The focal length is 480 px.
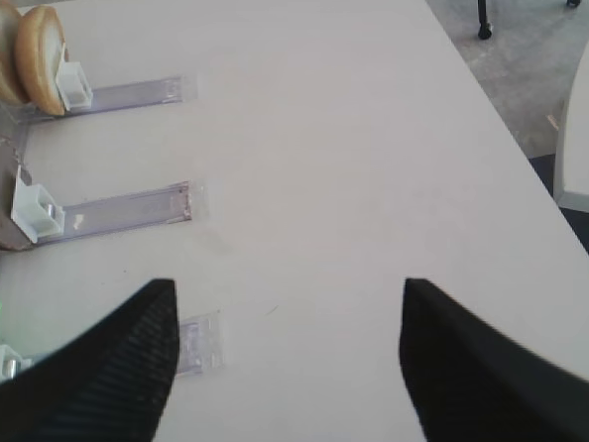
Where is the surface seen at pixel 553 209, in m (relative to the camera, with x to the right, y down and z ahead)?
(0.205, -0.009, 0.388)

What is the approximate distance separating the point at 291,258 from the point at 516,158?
214mm

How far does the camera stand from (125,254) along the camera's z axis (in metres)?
0.365

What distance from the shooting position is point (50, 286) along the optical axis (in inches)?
13.78

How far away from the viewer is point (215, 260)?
362mm

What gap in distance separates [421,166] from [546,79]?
1.439m

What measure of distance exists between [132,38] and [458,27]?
5.036ft

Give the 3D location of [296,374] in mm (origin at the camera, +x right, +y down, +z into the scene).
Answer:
(2, 99, 316)

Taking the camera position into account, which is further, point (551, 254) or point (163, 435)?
point (551, 254)

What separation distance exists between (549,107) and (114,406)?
1709 millimetres

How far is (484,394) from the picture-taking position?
0.260 feet

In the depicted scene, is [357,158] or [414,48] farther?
[414,48]

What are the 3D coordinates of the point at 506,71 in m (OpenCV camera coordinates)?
(0.702, -0.496, 1.616)

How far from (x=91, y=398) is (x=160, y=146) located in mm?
382

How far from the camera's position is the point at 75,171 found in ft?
1.356

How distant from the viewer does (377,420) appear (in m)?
0.300

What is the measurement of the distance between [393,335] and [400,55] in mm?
313

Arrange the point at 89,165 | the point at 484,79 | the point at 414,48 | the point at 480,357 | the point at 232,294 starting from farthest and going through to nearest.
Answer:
the point at 484,79 > the point at 414,48 > the point at 89,165 > the point at 232,294 > the point at 480,357

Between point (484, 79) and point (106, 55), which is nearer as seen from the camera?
point (106, 55)

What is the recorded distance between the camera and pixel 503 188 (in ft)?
1.306

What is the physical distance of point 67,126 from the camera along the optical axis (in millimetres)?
444

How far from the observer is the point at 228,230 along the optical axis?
1.236ft

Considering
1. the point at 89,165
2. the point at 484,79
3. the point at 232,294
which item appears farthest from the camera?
the point at 484,79
